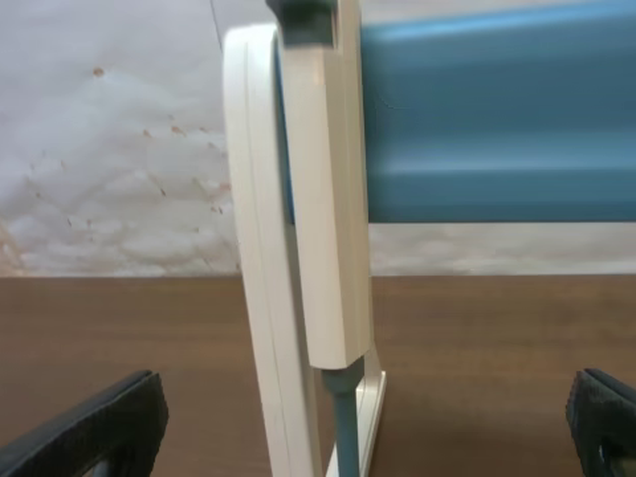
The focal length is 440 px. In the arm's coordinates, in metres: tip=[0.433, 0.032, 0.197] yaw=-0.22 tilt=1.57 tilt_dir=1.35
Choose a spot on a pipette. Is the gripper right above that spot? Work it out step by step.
Pipette: pixel (335, 199)
Where the gripper would land: below the picture
Offset right in the picture ≈ -0.008 m
Offset up in the picture ≈ 0.049 m
Picture right, in the arm's axes = (cos(yaw), sin(yaw)) = (cos(-0.22), sin(-0.22)) = (0.976, -0.218)
Picture up, in the arm's axes = (-sin(yaw), cos(yaw)) = (0.218, 0.976)
Move = offset right * picture right + offset up * picture up = -0.008 * (0.976, -0.218) + 0.049 * (0.218, 0.976) = (0.003, 0.050) m
New position = tip + move = (0.433, 0.032) + (0.003, 0.050) = (0.436, 0.082) m
Distance to move = sqrt(0.003^2 + 0.050^2) = 0.050 m
Lined up (within 0.02 m)? 0.050 >= 0.02, so no
